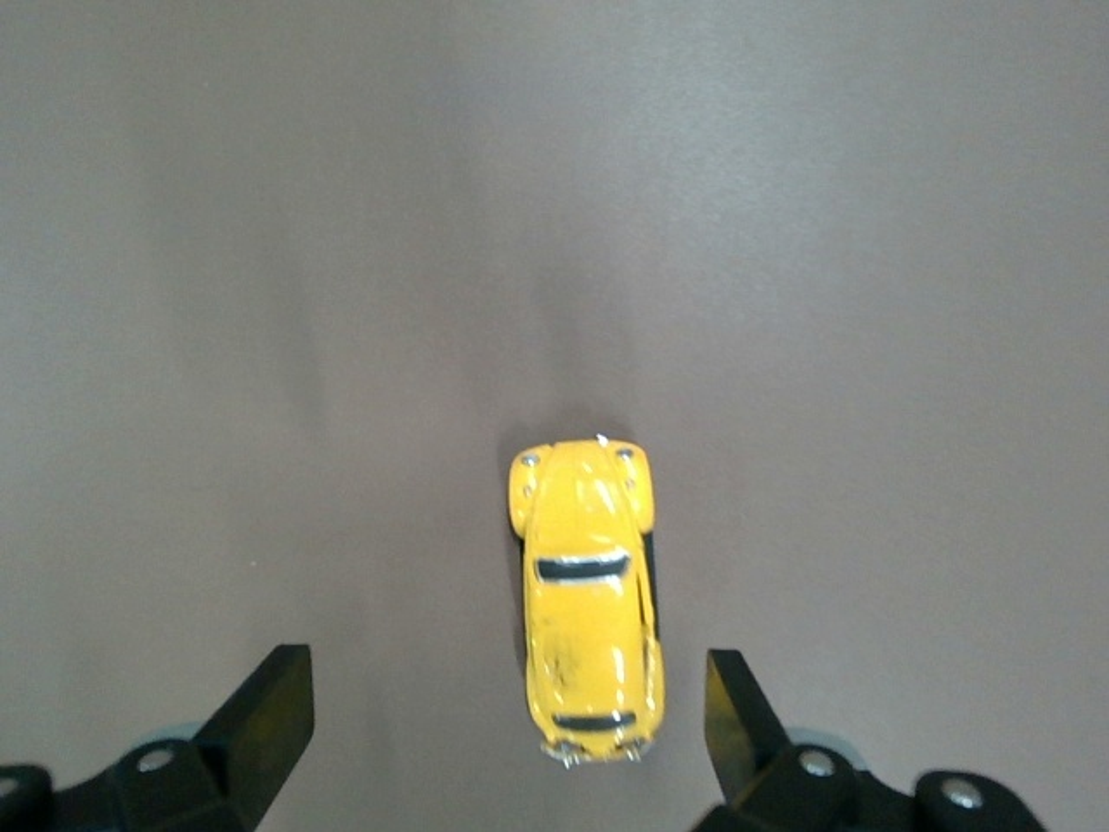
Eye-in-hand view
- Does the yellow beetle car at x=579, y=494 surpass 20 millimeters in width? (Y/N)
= Y
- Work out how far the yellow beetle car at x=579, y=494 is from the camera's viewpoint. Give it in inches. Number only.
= 7.9
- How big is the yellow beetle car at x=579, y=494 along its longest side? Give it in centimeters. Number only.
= 9.8
